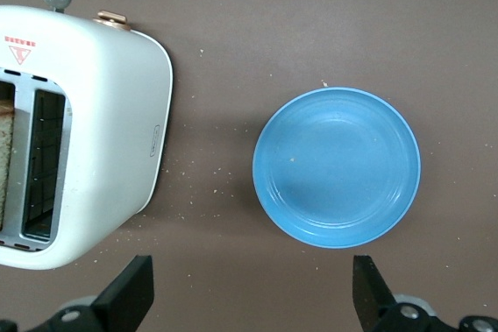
Making a two-panel strip of the bread slice at (3, 109) and the white toaster at (86, 82) arranged as they are in the photo, which panel goes on the right, the bread slice at (3, 109) or the white toaster at (86, 82)? Answer: The white toaster
Taking min over x of the image's centre point and the bread slice at (3, 109), which would be picked, the centre or the object? Answer: The object
Viewed in portrait after a clockwise quarter-turn, does the blue plate at (337, 158) lie toward the bottom or top? Answer: Bottom
